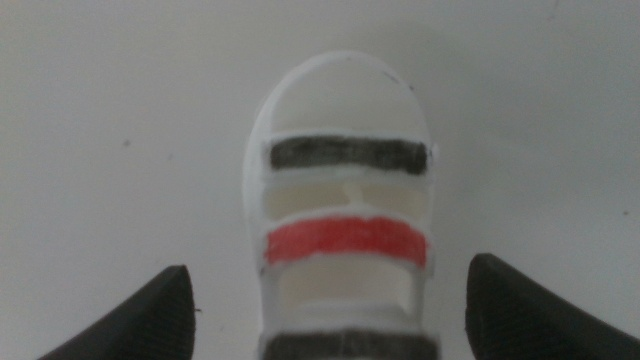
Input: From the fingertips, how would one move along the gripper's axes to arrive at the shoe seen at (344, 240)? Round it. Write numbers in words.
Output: right: zero centimetres / up: two centimetres / back: one centimetre
